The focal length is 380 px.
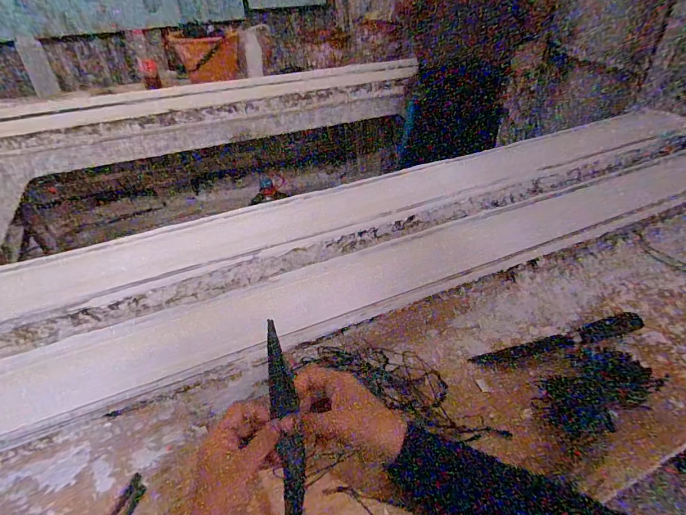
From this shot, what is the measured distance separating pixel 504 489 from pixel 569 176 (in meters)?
0.68

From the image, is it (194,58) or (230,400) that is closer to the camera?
(230,400)

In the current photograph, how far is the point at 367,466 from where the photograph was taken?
414 mm

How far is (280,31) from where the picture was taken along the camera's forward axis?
1.66 meters

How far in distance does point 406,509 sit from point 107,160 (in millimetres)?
1311

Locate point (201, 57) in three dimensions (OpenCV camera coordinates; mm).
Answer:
(-581, -819, 1566)

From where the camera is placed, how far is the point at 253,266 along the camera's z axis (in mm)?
623

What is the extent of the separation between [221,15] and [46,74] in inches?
34.83

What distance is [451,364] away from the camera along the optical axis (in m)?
0.51

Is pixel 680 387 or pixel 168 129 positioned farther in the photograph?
pixel 168 129

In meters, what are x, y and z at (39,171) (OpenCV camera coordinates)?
(-0.953, -0.271, 1.201)

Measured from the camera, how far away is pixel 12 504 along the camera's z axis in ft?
1.30

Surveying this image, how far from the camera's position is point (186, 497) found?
1.296 feet

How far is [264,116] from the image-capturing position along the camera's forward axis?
4.662 feet

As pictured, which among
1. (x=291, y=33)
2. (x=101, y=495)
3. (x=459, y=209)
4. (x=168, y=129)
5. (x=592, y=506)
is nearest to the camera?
(x=592, y=506)

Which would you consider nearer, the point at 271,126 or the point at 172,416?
the point at 172,416

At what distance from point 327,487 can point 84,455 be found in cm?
27.8

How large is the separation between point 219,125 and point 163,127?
184 millimetres

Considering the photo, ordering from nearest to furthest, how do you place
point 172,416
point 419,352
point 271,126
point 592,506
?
point 592,506 → point 172,416 → point 419,352 → point 271,126

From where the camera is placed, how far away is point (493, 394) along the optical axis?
1.579 ft

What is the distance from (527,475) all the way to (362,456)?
0.556ft

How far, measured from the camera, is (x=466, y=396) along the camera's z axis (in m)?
0.48

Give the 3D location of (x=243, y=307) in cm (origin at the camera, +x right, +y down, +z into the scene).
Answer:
(-14.8, 7.4, 56.6)
